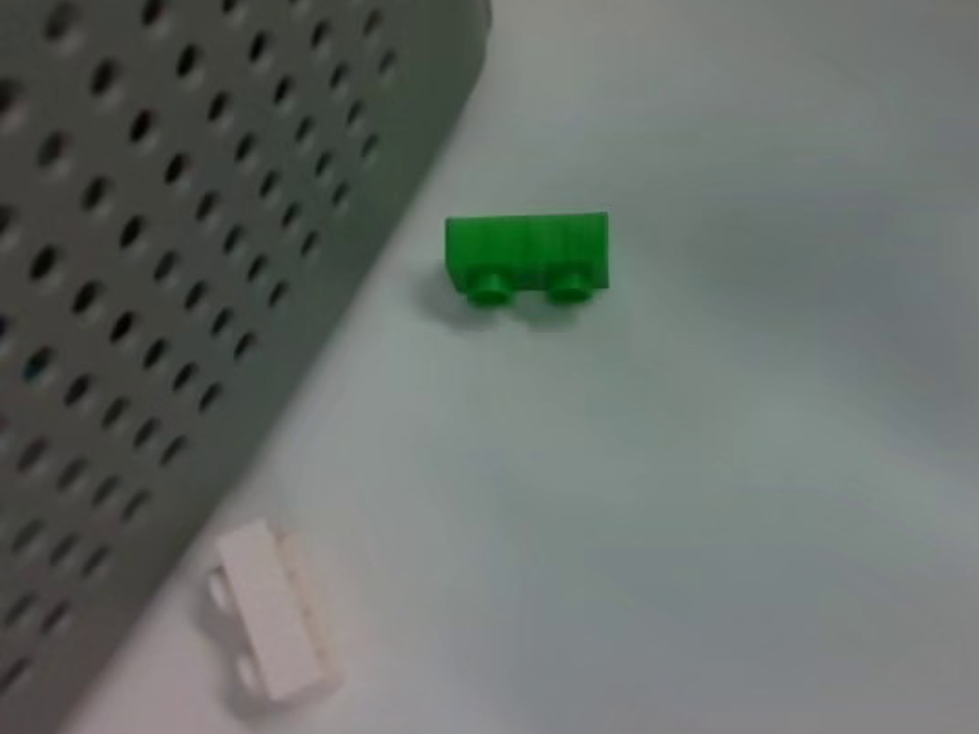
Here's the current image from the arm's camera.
**Planning a pinch grasp on the white block near column 262, row 566: how wide is it? Reply in plain English.**
I'd estimate 1.3 cm.

**Before I do anything, I need to know how wide the green block near column 501, row 256 is. Reply in plain English.**
roughly 1.5 cm

**How much length does the green block near column 501, row 256 have? Reply in plain English.**
Roughly 3.1 cm at its longest.

**How long is the white block near column 262, row 566 at its longest point? Reply in plain English.**
Roughly 3.2 cm at its longest.

